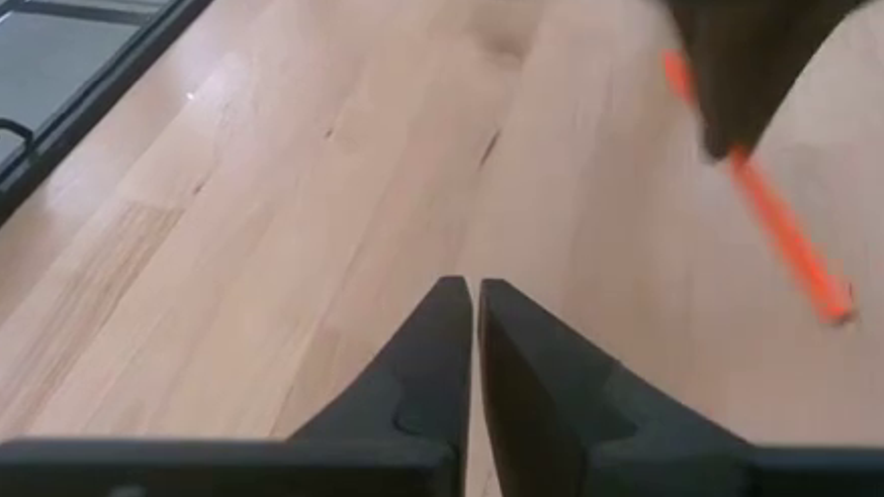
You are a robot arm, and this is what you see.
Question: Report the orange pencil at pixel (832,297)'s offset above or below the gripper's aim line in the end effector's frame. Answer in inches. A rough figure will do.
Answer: 3in down

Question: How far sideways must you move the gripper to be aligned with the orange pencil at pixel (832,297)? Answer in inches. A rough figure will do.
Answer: 6in to the right

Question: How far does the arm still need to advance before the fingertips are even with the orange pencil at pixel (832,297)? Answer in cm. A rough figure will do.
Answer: 14cm

